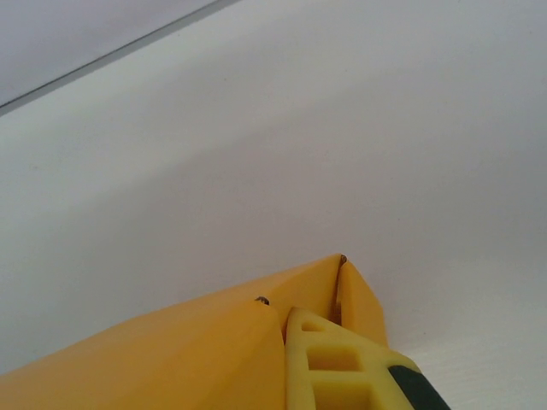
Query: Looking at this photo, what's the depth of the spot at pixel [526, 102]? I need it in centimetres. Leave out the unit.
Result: 19.4
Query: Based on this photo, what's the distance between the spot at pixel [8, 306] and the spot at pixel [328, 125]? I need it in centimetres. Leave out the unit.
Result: 29.1
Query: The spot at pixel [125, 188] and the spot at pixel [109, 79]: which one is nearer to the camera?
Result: spot at pixel [125, 188]
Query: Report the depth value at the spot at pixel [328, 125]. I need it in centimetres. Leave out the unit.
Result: 23.0
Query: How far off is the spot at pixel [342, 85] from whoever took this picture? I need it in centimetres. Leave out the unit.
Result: 23.7
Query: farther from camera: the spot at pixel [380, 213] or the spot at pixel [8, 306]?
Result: spot at pixel [8, 306]
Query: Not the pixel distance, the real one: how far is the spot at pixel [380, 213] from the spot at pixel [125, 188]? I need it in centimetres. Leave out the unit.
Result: 19.8
